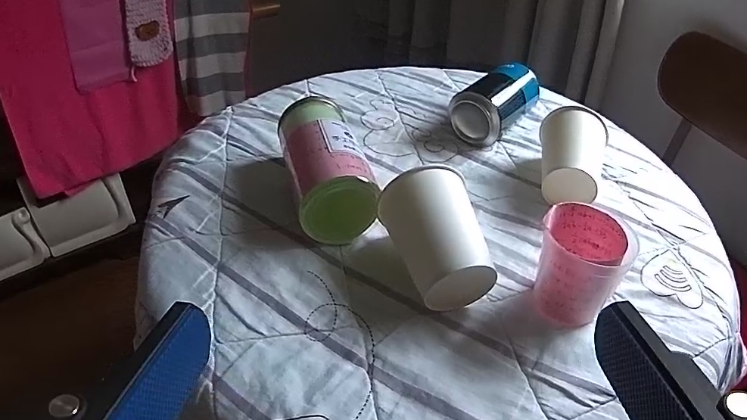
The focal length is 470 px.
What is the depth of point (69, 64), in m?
0.866
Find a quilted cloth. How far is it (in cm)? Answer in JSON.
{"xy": [410, 393], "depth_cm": 26.1}
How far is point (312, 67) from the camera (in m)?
1.626
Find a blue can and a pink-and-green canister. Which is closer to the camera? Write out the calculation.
Blue can: at (495, 103), depth ≈ 46.9 cm
Pink-and-green canister: at (327, 169), depth ≈ 34.2 cm
Compare the depths: 34.2 < 46.9
Closer to the camera: pink-and-green canister
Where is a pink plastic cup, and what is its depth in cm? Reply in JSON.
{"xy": [582, 262], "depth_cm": 27.2}
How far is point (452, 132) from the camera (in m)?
0.520
